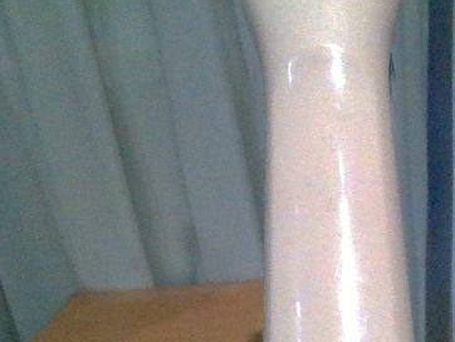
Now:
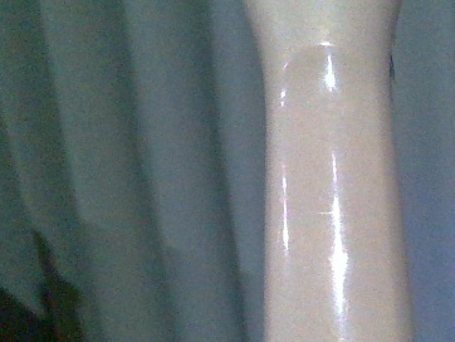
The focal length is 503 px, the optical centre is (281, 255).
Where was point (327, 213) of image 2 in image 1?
moved
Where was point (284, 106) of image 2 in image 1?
moved
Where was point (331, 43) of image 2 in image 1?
moved
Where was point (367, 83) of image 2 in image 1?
moved
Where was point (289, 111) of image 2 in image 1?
moved
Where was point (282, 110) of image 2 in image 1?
moved
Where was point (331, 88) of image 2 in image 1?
moved
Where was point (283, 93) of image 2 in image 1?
moved
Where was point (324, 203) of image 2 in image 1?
moved
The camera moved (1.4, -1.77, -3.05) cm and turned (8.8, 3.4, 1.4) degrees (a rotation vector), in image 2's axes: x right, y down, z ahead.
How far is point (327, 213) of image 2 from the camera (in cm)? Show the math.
In image 1: it moved, so can't triangulate
Estimated depth ≈ 8.1 cm
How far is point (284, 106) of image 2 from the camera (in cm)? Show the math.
In image 1: it moved, so can't triangulate
Estimated depth ≈ 9.1 cm
